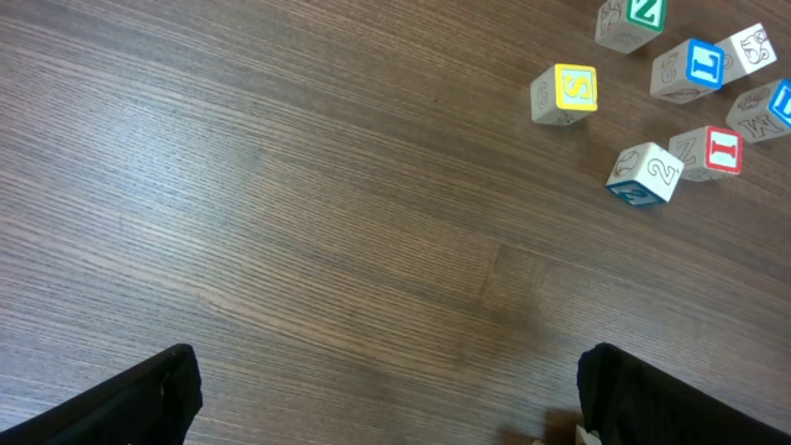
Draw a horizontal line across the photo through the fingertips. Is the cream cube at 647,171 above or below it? Above
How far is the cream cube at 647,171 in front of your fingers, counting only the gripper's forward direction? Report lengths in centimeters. 17.8 cm
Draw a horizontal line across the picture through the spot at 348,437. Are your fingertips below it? No
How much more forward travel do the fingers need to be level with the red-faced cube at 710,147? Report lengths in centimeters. 19.6 cm
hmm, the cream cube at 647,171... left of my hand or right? Right
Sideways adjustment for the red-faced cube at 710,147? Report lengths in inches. Right by 8.4 in
